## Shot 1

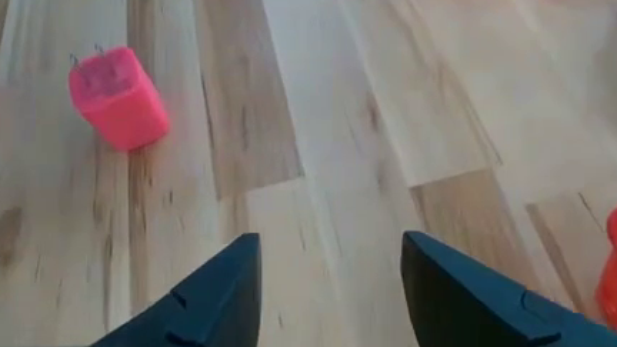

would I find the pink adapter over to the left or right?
Left
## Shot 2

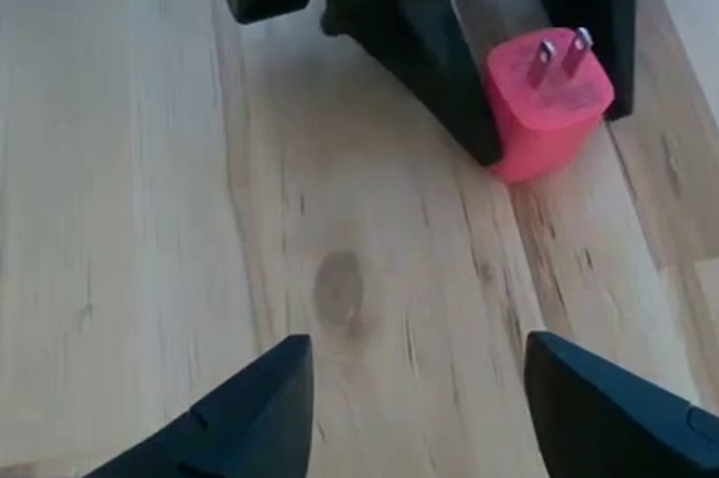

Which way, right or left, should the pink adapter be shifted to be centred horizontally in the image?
Left
